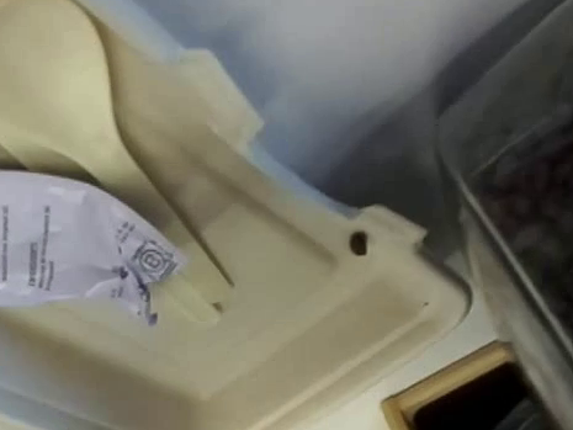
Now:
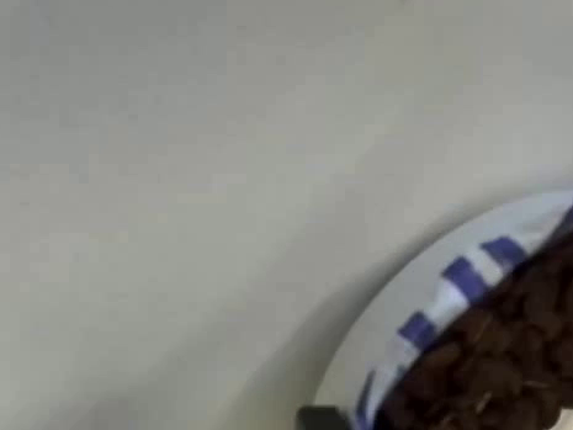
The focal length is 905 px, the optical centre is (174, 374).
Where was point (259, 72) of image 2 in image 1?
out of view
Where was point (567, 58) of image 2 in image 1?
out of view
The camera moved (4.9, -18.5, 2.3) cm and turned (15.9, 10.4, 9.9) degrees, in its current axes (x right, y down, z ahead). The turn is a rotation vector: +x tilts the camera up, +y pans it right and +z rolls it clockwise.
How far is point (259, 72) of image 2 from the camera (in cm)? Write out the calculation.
In image 1: out of view, so can't triangulate
Depth ≈ 14.5 cm
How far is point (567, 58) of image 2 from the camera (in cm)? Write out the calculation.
In image 1: out of view, so can't triangulate
Depth ≈ 17.5 cm
